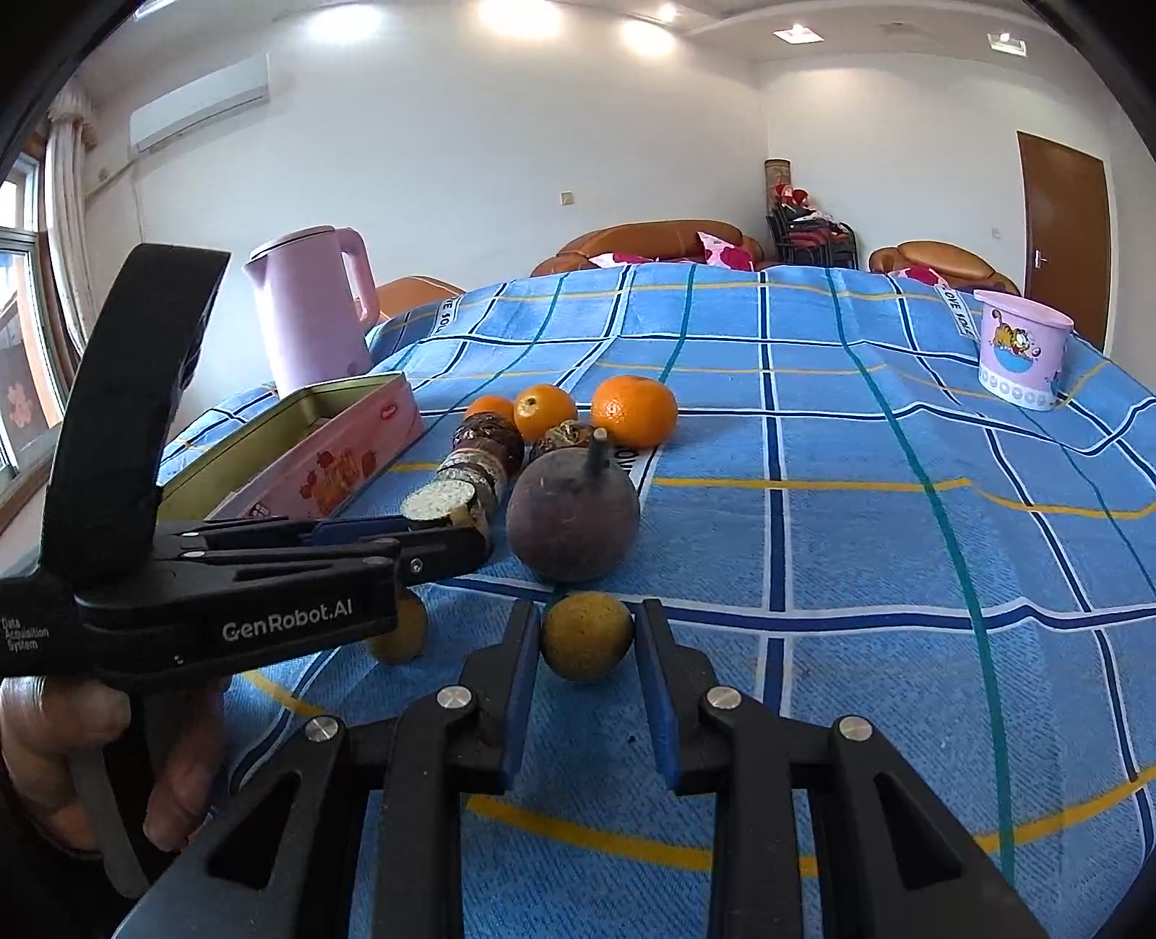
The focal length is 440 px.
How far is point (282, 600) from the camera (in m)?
0.077
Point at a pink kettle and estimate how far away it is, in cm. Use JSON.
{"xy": [311, 318], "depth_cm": 42.2}
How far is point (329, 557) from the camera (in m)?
0.100
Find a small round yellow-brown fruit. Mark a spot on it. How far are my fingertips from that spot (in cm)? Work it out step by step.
Where the fingertips would meet: at (586, 619), depth: about 12.9 cm
Small round yellow-brown fruit: at (587, 636), depth: about 11.2 cm
Forward = object depth - fingertip depth = 11.2 - 12.9 = -1.7 cm
Right of the fingertips: about 0.0 cm
Down from the fingertips: about 0.0 cm
Total distance = sqrt(forward^2 + right^2 + down^2) = sqrt((-1.7)^2 + 0.0^2 + 0.0^2) = 1.7 cm
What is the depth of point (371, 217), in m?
1.787
